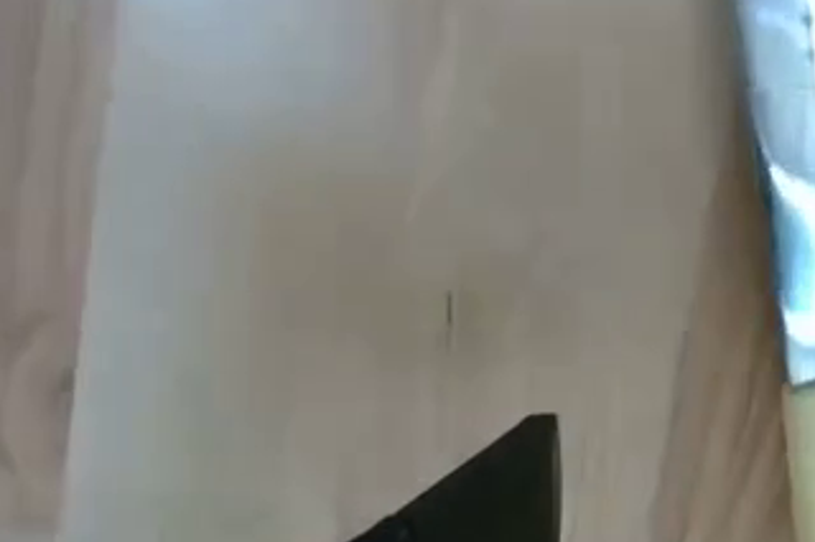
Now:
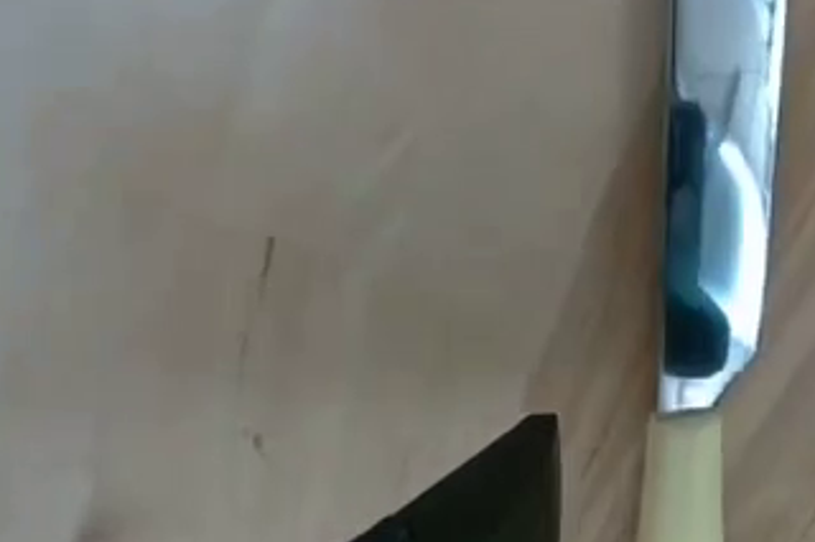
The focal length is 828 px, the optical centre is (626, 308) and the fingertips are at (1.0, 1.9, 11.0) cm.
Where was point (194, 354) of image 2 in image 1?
[395, 384]
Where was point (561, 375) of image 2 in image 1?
[700, 362]
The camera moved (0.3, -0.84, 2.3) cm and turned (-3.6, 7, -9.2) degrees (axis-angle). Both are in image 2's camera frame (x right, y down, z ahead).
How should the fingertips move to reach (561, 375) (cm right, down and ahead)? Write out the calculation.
Same point in image 1: (700, 362)
Lens distortion: small
Without the rotation = (700, 362) rotated by (3.6, -7, 9.2) degrees = (594, 313)
Parallax in y = 313 - 375 = -62 px
Pixels from centre = 313 - 308 = 5 px
Depth = (focal length * move down - pixels from centre * move ahead) / parallax = (828 * (-0.84) - 5 * 2.3) / (-62) = (-695.52 - 11.5) / (-62) = -707.02 / (-62) = 11.4 cm
Right of the camera = (x - centre x) * depth / focal length = (561 - 626) * 11.4 / 828 = -0.9 cm
Down from the camera = (y - centre y) * depth / focal length = (375 - 308) * 11.4 / 828 = 0.9 cm
Offset = (right, down, depth) - fingertips = (-0.9, 0.9, 11.4) - (1.0, 1.9, 11.0) = (-1.9, -1.0, 0.4) cm
Would the fingertips close on that exact spot? maybe
